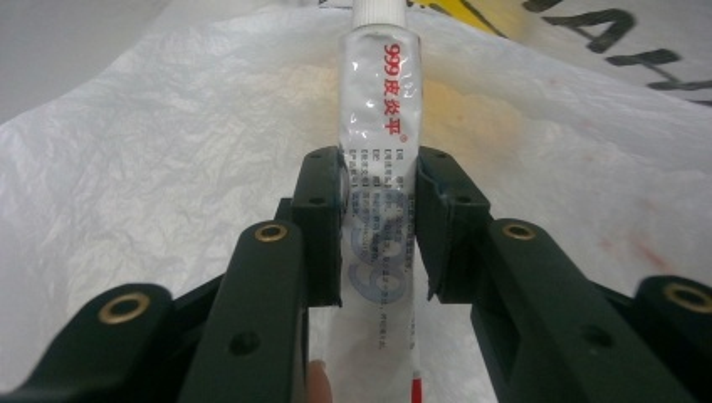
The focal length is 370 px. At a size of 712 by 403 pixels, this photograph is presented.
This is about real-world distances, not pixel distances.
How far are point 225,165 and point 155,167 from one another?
33 mm

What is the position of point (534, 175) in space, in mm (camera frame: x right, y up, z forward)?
(92, 14, 188)

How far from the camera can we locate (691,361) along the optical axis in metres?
0.052

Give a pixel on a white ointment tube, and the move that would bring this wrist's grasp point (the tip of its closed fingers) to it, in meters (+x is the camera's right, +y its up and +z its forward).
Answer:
[378,126], offset (0.001, 0.014, -0.019)

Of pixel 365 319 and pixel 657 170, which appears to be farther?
pixel 657 170

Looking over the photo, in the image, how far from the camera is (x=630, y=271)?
0.159 metres

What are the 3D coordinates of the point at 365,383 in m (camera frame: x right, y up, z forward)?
(0.002, -0.047, 0.095)

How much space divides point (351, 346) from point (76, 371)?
0.062m

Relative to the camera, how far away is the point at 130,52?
21.6cm

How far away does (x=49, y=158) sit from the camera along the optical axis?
173 millimetres

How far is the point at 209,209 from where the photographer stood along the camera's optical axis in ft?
0.542

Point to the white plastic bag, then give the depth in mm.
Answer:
(153, 168), 175 mm

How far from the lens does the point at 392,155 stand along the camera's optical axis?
0.090 metres

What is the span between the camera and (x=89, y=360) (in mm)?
47

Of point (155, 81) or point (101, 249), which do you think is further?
point (155, 81)

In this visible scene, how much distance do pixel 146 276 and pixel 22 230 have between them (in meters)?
0.060

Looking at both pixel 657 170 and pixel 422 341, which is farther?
pixel 657 170

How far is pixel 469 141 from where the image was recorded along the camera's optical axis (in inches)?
7.84

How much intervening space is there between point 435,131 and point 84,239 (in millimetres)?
174
